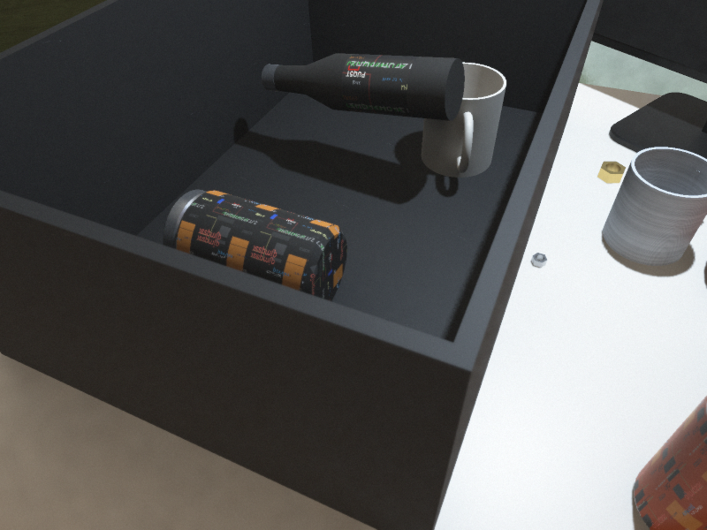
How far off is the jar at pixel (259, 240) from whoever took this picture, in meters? Around 0.448 m
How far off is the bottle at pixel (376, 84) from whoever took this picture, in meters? Around 0.540 m
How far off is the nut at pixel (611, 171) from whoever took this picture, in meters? Around 0.618 m
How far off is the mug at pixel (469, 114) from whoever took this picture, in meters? Around 0.566 m
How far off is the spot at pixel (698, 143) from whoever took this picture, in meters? Around 0.660 m
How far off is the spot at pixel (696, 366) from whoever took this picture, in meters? Around 0.449 m
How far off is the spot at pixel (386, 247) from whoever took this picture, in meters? Around 0.554 m
